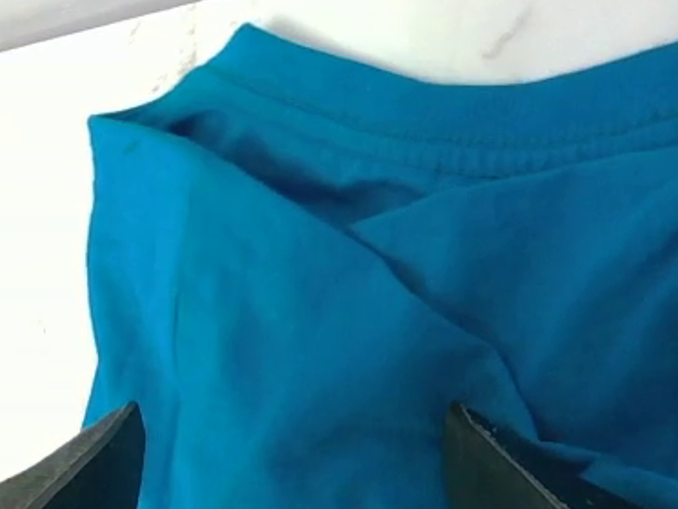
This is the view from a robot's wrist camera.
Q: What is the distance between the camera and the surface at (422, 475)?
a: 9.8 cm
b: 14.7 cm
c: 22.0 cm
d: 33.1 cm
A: b
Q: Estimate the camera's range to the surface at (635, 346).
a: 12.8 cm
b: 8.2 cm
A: a
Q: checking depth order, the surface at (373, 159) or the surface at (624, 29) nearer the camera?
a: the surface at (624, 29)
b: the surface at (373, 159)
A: a
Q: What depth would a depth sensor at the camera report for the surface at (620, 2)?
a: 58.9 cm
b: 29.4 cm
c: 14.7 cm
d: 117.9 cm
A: c
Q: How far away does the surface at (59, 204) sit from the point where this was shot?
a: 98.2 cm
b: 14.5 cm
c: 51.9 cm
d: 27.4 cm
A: d
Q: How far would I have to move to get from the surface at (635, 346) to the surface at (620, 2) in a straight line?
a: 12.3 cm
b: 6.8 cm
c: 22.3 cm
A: b
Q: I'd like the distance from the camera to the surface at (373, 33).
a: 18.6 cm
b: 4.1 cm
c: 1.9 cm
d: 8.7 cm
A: a
